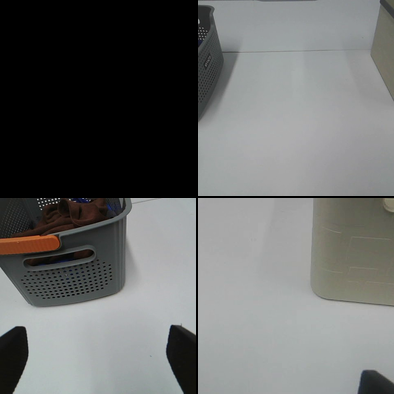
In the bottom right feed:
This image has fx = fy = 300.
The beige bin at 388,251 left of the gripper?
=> no
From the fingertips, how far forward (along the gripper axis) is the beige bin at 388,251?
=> 287 millimeters
